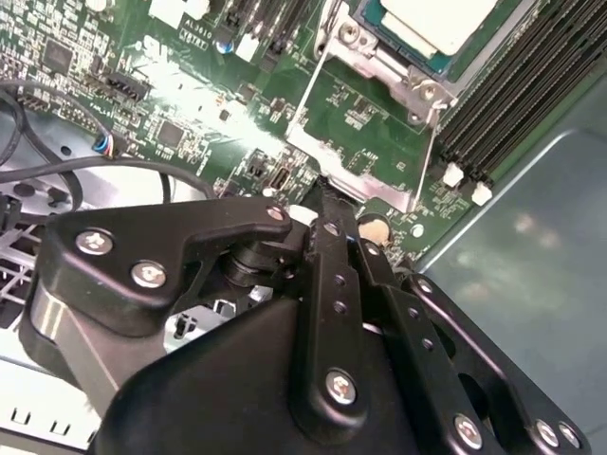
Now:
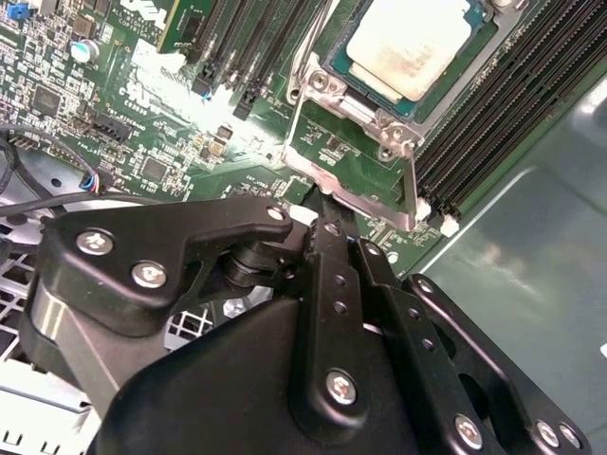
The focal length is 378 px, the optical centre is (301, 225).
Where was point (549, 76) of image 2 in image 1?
[594, 28]
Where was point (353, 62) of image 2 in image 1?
[386, 11]
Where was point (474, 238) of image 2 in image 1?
[507, 207]
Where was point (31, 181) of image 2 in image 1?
[40, 145]
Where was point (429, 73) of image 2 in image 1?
[466, 24]
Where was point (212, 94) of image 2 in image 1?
[235, 48]
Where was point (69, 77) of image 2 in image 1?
[82, 29]
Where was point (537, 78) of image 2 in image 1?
[580, 31]
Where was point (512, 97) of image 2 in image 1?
[553, 52]
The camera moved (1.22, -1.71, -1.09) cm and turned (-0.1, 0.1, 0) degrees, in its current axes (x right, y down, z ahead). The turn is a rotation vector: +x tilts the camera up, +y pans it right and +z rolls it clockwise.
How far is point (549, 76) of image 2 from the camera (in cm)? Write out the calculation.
Match in image 1: (594, 28)
Lens distortion: small
With the camera's turn undone = (594, 28) rotated by (0.1, -0.1, 0) degrees = (593, 27)
Shift in y = 27 − 76 = -49 px
Pixels from centre = 27 − 225 = -198 px
Depth = (focal length × move down − pixels from centre × move ahead) ÷ shift = (378 × (-1.71) − (-198) × (-1.09)) ÷ (-49) = (-646.38 − 215.82) ÷ (-49) = -862.2 ÷ (-49) = 17.6 cm
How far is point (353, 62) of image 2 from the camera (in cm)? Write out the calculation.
Match in image 1: (386, 11)
Lens distortion: small
With the camera's turn undone = (386, 11) rotated by (0.1, -0.1, 0) degrees = (385, 10)
Shift in y = 10 − 62 = -52 px
Pixels from centre = 10 − 225 = -215 px
Depth = (focal length × move down − pixels from centre × move ahead) ÷ shift = (378 × (-1.71) − (-215) × (-1.09)) ÷ (-52) = (-646.38 − 234.35) ÷ (-52) = -880.73 ÷ (-52) = 16.9 cm
